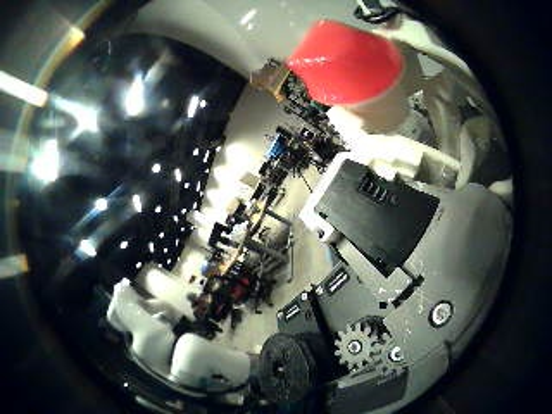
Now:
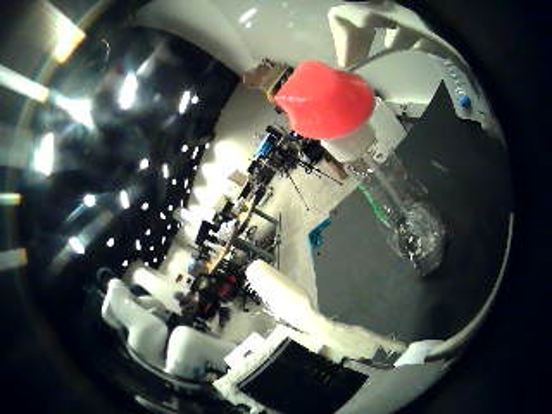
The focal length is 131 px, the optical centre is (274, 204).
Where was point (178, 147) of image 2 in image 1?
[189, 151]
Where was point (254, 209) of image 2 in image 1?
[267, 210]
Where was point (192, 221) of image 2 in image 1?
[204, 223]
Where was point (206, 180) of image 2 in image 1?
[218, 182]
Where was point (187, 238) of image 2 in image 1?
[200, 240]
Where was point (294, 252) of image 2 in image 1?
[308, 254]
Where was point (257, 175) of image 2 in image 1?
[269, 176]
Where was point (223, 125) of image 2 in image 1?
[233, 128]
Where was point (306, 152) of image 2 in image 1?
[317, 151]
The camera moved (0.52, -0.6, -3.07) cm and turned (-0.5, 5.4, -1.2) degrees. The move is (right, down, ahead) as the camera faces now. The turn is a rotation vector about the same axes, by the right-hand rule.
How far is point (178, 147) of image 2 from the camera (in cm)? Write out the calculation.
Match in image 1: (189, 151)
Lens distortion: too large to triangulate
Estimated depth ~ 385.4 cm
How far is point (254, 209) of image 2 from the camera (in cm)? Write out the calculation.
Match in image 1: (267, 210)
Lens distortion: small
With the camera's turn undone = (267, 210) rotated by (0.5, -5.4, 1.2) degrees = (254, 209)
Disparity in x = 254 - 254 = 0 px, too small to triangulate
Estimated depth ~ 236.9 cm
